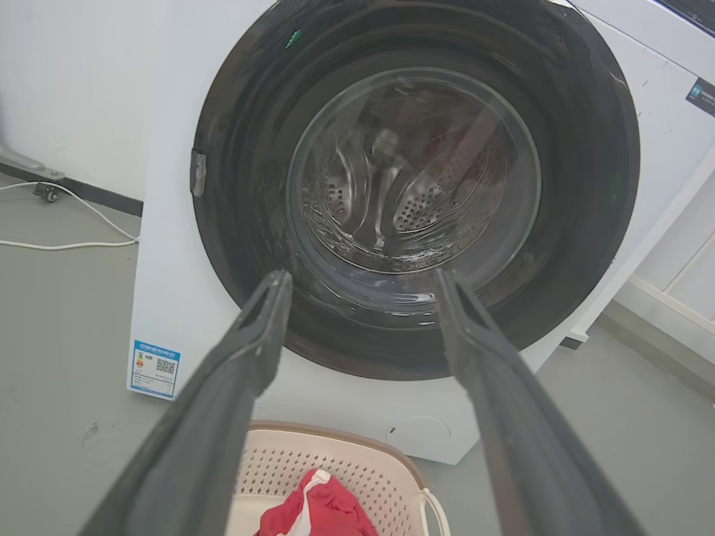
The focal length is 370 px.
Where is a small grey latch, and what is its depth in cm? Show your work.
Location: (198, 177)
Endpoints: (198, 197), (199, 153)
Size in pixels = √((199 - 198)² + (197 - 153)²) = 44 px
True size ≈ 4.6 cm
Depth = focal length × true size / size in pixels = 370 × 4.6 / 44 = 38.7 cm
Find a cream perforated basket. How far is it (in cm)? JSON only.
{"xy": [287, 449], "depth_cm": 52.2}
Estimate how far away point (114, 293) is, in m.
0.791
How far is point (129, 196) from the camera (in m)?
1.037
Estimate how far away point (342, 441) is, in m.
0.532
